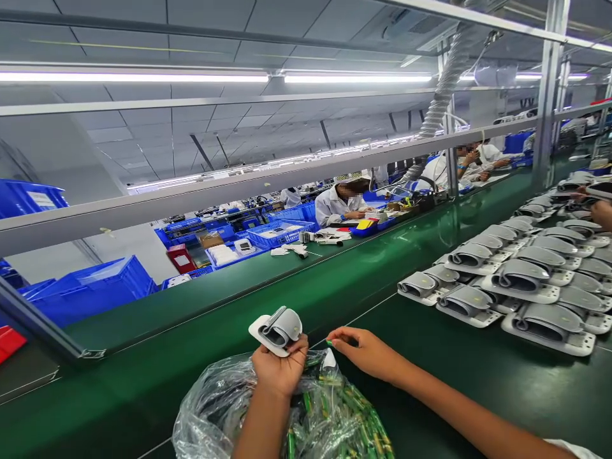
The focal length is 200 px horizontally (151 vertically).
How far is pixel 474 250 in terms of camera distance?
53.9cm

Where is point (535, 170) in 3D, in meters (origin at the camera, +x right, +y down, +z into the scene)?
(1.164, -0.399, 1.200)

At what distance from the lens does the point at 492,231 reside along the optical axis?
642 millimetres

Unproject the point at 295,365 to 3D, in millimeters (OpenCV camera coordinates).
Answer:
(-20, 318, 347)

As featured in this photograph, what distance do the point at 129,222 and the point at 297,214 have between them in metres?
3.158

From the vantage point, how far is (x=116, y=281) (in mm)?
1043

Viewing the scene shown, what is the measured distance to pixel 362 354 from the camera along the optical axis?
1.104 ft

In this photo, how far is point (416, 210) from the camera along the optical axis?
4.607 feet

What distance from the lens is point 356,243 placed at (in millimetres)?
1058

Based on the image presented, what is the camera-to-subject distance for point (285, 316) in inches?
15.13

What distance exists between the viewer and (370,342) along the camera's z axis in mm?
348

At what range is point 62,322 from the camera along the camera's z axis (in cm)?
99.8

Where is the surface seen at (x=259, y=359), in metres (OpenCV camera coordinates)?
(-0.087, 0.317, 0.354)

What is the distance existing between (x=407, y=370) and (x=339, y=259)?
857 mm
